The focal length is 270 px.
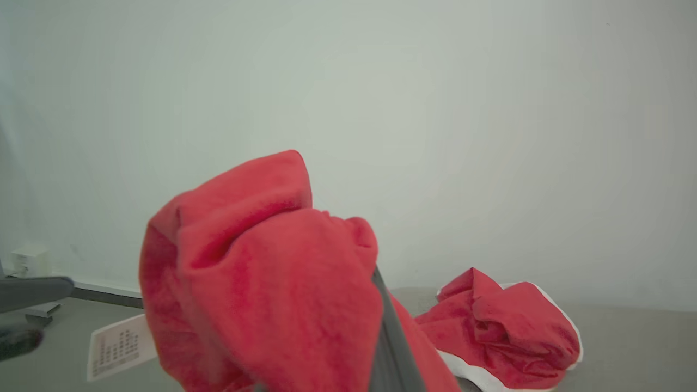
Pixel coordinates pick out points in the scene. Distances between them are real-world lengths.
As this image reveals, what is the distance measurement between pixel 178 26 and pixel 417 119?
0.62 meters

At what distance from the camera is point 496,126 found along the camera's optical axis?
64.7 cm

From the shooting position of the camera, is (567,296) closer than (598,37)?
No

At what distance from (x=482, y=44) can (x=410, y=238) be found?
50.1 cm

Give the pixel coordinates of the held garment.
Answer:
(261, 283)

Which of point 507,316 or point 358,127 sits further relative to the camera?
point 358,127

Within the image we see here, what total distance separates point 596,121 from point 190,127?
1026 mm

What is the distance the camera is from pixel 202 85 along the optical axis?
0.65 meters

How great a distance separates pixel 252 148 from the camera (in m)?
0.69

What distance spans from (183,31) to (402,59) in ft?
1.74

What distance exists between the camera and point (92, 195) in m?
0.74

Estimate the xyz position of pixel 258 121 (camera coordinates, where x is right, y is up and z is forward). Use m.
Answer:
(-0.222, 0.239, 0.673)

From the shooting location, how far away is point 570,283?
0.76 m

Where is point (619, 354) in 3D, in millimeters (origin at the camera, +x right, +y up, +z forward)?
(392, -199, 351)

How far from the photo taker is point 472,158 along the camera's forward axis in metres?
0.67

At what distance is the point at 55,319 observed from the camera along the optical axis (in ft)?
2.52

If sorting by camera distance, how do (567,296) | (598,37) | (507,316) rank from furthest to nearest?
(567,296) → (598,37) → (507,316)

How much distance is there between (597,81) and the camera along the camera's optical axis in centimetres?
60.1
